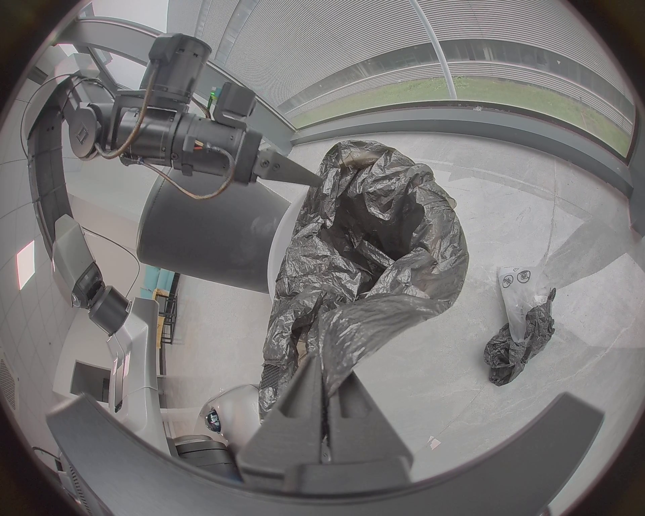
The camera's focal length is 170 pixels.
Operator: how far away is the spot at pixel x=375, y=388 from the spot at pixel x=471, y=213
[centimeters] Reply in plain English.
Robot: Around 42.5 centimetres.
Operator: Tell me how far into the scene the spot at pixel x=452, y=378 sits, measured from the camera. [centimeters] Reply in plain English.
Robot: It's roughly 23.5 centimetres from the lens.
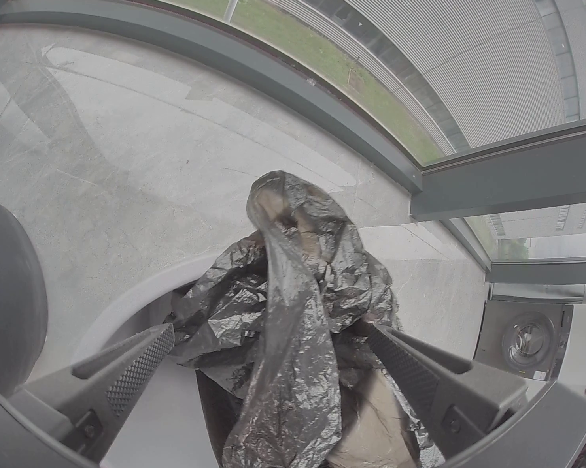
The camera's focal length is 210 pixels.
Operator: how far away is the spot at pixel x=405, y=161 from the spot at pixel x=344, y=118
[centimeters] Reply in plain English.
Robot: Around 25.0 centimetres.
Operator: Tell me how far into the scene the spot at pixel x=270, y=96 sits, measured from the camera. [centimeters] Reply in plain English.
Robot: It's roughly 37.5 centimetres from the lens.
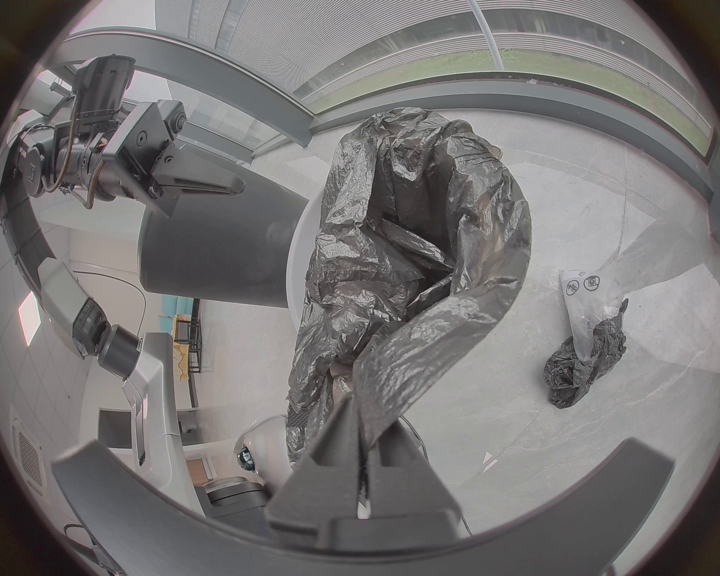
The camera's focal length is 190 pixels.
Operator: how far away is the spot at pixel x=450, y=414 from the spot at pixel x=455, y=405
[centimeters] Reply in plain English.
Robot: Around 1.9 centimetres.
Operator: Tell me how far into the scene the spot at pixel x=464, y=453 sits, measured from the camera. [centimeters] Reply in plain English.
Robot: It's roughly 26.4 centimetres from the lens.
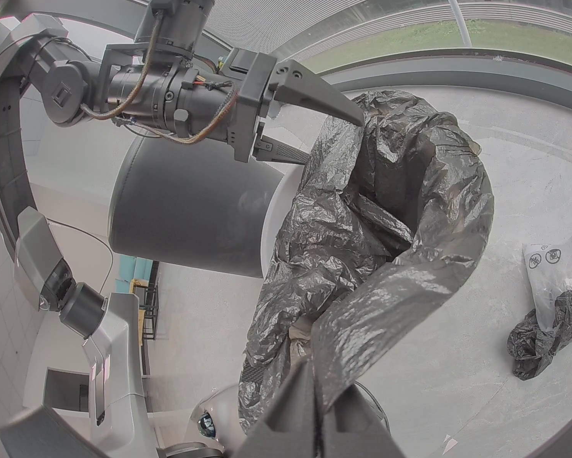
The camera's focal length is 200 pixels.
Operator: how far away is the spot at pixel x=443, y=348 from the spot at pixel x=481, y=280
[centimeters] Reply in plain English.
Robot: Around 13.4 centimetres.
Operator: Tell me how far into the scene the spot at pixel x=424, y=402 sits, measured from the camera. [centimeters] Reply in plain English.
Robot: It's roughly 21.5 centimetres from the lens.
